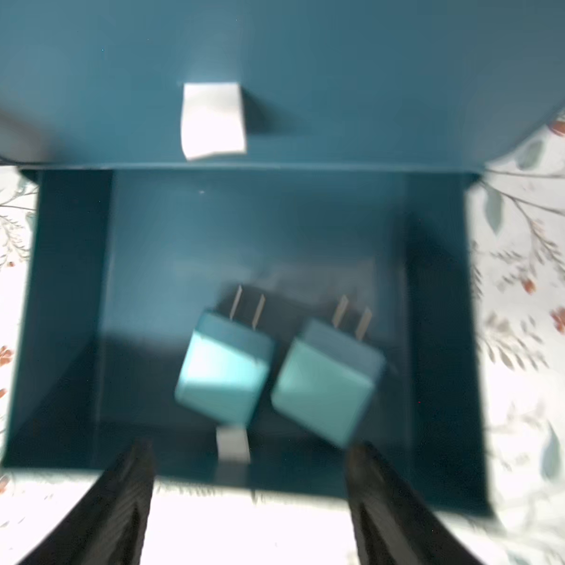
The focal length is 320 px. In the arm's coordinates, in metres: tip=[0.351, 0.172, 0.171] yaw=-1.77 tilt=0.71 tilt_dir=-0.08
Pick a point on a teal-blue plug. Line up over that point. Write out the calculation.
Teal-blue plug: at (224, 373)
Going straight down, the gripper lands at: (273, 414)
Error right in the picture ≈ -0.023 m
Error up in the picture ≈ 0.021 m
Picture right, in the arm's axes = (cos(yaw), sin(yaw)) = (cos(-1.77), sin(-1.77)) = (-0.198, -0.980)
Picture up, in the arm's axes = (-sin(yaw), cos(yaw)) = (0.980, -0.198)
Move = error right * picture right + error up * picture up = -0.023 * (-0.198, -0.980) + 0.021 * (0.980, -0.198) = (0.025, 0.018) m
Target = tip + move = (0.351, 0.172) + (0.025, 0.018) = (0.376, 0.190) m
Length of the move = sqrt(0.025^2 + 0.018^2) = 0.031 m
Lined up to begin with (within 0.02 m)? 0.031 >= 0.02, so no
